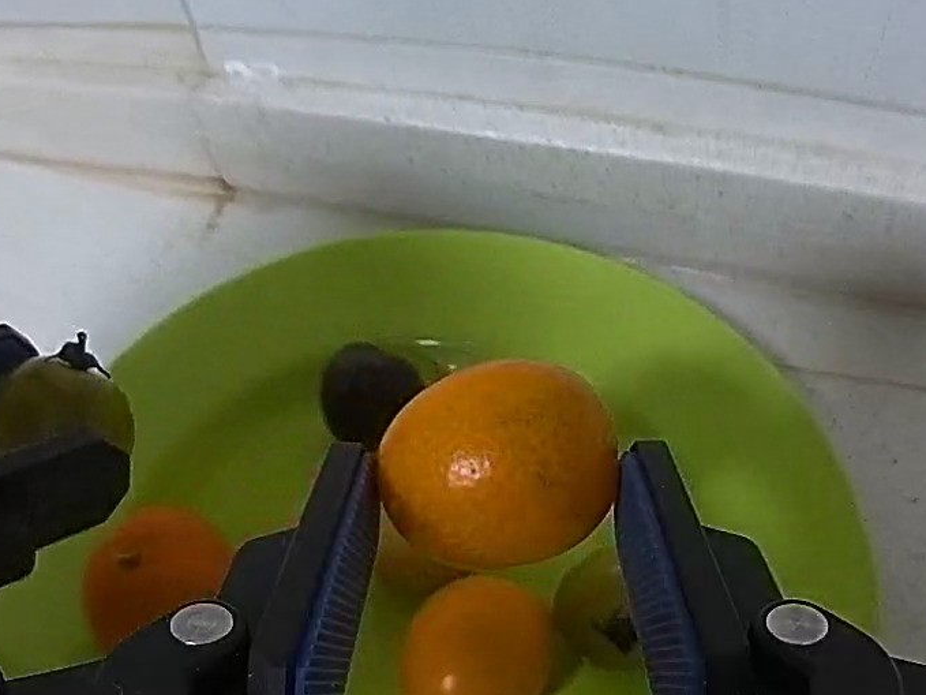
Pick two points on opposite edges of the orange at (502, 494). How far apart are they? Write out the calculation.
Physical size ≈ 2.9 cm
Opposite edges: (477, 365), (517, 565)
Size in pixels = √((517 - 477)² + (565 - 365)²) = 204 px
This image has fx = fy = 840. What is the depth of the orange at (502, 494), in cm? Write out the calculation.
Depth = focal length × physical size / size in pixels = 840 × 2.9 / 204 = 11.9 cm
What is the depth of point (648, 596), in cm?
9.1
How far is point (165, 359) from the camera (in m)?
0.224
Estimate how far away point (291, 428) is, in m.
0.220
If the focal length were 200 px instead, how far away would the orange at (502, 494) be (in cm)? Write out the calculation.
Depth = focal length × physical size / size in pixels = 200 × 2.9 / 204 = 2.8 cm
